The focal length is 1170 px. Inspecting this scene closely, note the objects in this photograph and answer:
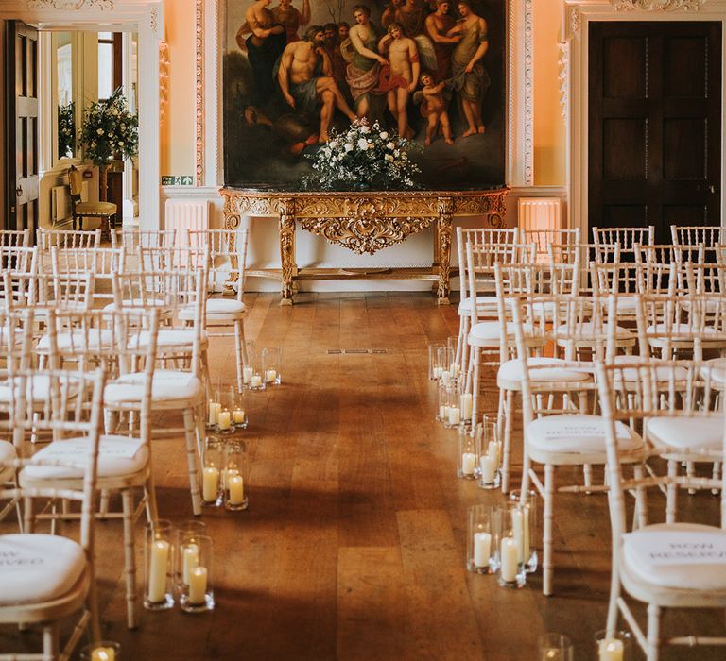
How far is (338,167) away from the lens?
471 inches

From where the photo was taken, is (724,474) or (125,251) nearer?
(724,474)

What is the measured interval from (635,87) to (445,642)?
9.84 metres

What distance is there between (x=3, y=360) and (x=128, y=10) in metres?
5.49

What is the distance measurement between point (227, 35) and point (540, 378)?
8.33 m

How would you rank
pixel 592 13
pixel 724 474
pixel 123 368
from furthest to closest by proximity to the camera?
pixel 592 13
pixel 123 368
pixel 724 474

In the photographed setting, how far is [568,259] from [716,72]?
18.7ft

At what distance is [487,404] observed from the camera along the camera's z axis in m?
7.18

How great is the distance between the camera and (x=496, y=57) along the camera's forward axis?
12469 millimetres

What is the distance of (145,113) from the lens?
1262cm

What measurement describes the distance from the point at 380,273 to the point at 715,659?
30.2ft

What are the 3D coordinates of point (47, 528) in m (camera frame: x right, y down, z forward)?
(-1.29, 0.81, 4.79)

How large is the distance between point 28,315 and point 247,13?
29.6 feet

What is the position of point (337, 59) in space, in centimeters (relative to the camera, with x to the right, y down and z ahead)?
(-27, -289, 1243)

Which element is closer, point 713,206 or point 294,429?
point 294,429

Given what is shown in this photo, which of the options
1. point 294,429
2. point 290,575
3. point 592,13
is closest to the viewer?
point 290,575

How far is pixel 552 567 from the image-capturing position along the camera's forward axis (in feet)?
13.3

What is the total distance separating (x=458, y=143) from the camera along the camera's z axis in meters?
12.6

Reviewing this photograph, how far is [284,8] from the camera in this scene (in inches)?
486

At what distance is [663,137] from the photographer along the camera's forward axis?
41.0 ft

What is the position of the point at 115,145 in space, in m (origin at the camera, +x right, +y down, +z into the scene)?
(-4.15, -3.10, 19.61)

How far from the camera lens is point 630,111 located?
12492mm

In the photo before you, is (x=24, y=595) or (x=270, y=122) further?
(x=270, y=122)
